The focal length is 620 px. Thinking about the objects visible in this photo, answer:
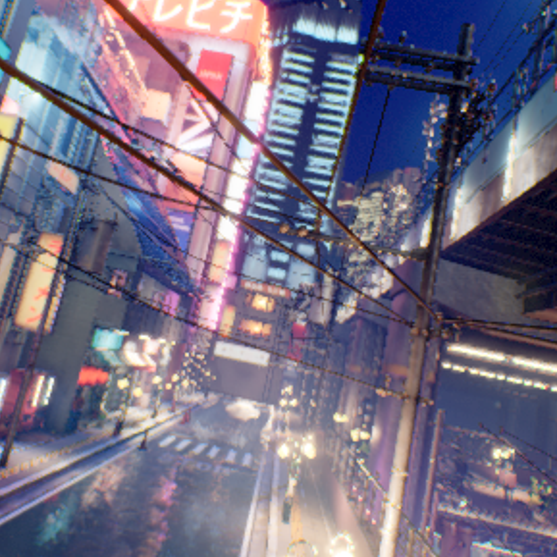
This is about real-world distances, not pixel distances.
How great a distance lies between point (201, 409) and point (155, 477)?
25733mm

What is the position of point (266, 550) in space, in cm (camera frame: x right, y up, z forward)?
(-31, -622, 1511)

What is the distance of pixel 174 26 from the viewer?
49121 millimetres

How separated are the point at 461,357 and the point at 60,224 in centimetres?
2498

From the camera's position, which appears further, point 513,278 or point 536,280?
point 513,278

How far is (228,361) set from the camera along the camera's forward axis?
70.8 meters

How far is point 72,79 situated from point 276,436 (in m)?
25.1

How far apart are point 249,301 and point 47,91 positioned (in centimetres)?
7006

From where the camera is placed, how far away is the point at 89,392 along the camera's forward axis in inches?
1107

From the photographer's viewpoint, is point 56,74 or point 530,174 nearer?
point 530,174

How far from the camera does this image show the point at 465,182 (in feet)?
67.3

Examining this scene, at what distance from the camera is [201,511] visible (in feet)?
59.0

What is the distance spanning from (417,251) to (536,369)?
102ft

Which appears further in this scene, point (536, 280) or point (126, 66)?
point (126, 66)

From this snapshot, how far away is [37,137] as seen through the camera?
1892 cm

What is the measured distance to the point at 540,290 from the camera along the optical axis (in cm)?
2096

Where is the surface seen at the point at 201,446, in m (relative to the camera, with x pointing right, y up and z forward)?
(-3.66, -7.61, 29.53)

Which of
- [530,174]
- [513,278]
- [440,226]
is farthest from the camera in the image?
[513,278]

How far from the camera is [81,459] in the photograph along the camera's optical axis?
20.4m

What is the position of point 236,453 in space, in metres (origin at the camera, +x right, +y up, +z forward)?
(-2.04, -7.95, 29.61)

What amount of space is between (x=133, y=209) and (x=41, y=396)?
1229 centimetres

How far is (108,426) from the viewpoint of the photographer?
27.6 metres

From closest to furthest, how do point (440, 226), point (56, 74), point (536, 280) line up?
point (440, 226) → point (56, 74) → point (536, 280)
